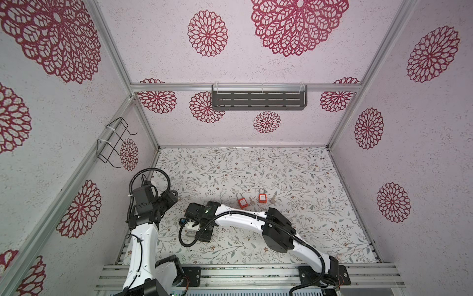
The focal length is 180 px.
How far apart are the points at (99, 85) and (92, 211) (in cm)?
50.8
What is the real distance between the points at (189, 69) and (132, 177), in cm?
58.7
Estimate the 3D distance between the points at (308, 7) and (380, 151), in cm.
69.8
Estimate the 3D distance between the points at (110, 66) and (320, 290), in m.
1.31
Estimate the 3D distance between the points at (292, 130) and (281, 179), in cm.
34.7
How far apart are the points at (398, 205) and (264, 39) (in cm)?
90.5
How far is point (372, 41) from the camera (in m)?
0.80
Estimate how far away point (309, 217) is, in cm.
92.7
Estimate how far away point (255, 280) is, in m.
0.76
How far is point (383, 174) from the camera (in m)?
0.85
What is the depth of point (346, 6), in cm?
71.2
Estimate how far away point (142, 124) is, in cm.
108.6
